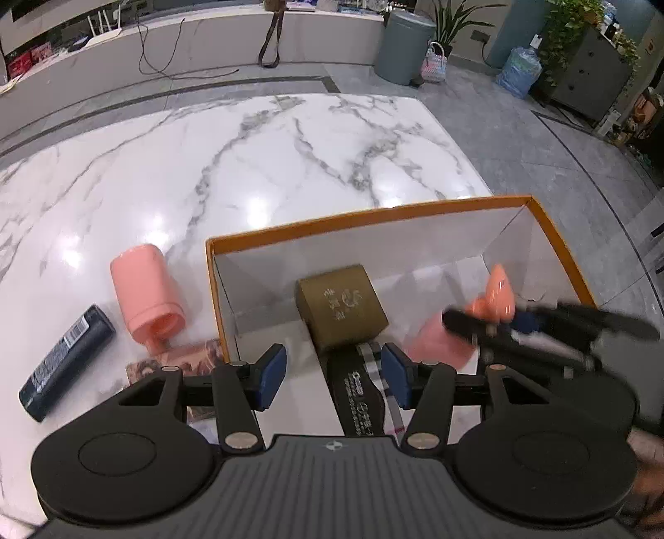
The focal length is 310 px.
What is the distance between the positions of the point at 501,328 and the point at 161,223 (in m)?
0.34

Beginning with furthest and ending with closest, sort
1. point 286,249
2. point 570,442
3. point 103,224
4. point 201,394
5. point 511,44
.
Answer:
point 511,44 → point 103,224 → point 286,249 → point 201,394 → point 570,442

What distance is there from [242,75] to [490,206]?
1.49 metres

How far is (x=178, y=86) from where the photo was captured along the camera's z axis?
115.3 cm

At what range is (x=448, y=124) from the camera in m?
1.29

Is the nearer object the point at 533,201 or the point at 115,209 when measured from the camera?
the point at 533,201

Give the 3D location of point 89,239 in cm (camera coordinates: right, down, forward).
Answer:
(-28.9, -4.4, 28.1)

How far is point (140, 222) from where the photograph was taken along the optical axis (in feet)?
1.00

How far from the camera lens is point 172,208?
1.048ft

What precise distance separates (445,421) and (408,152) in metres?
0.44

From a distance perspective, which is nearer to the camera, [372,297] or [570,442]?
[570,442]

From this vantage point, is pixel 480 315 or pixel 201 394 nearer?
pixel 201 394

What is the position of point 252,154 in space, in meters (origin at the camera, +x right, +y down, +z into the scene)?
(-0.108, -0.162, 0.380)

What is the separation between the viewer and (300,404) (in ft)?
0.71

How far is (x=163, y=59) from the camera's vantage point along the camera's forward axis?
1088mm

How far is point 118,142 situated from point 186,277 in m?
0.30

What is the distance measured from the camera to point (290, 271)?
9.29 inches

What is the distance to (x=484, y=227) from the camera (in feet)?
0.92

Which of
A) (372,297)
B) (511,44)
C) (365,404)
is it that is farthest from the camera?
(511,44)

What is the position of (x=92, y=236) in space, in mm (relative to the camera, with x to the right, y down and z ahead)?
(-285, -47, 284)

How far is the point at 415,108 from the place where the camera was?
515 mm

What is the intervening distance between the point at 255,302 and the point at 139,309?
0.327 feet

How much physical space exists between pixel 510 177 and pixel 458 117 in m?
0.44
